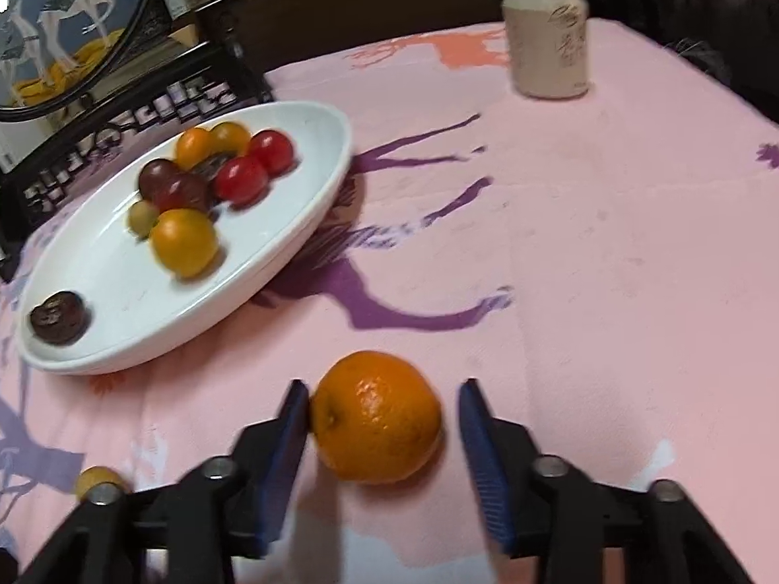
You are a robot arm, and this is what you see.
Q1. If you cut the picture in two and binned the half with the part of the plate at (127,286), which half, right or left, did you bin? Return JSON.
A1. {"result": "left"}

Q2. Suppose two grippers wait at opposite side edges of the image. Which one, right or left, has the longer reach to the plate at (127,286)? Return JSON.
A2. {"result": "right"}

